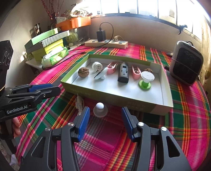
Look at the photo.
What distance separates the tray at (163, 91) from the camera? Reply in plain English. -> The camera depth at the tray at (163, 91) is 6.2in.
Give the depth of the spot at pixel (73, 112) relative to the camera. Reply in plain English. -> The camera is separated from the spot at pixel (73, 112) by 6.0in.
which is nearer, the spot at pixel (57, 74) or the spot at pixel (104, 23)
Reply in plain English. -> The nearer to the camera, of the spot at pixel (57, 74) and the spot at pixel (104, 23), is the spot at pixel (57, 74).
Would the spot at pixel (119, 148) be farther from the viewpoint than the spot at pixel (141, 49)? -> No.
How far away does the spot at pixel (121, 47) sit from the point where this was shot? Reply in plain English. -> The distance between the camera and the spot at pixel (121, 47) comes out to 14.5in.
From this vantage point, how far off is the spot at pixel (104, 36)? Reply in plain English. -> The estimated depth of the spot at pixel (104, 36) from the camera is 15.9in.
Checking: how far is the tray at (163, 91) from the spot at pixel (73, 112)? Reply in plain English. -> In the real scene, the tray at (163, 91) and the spot at pixel (73, 112) are separated by 8.3in, point to point.
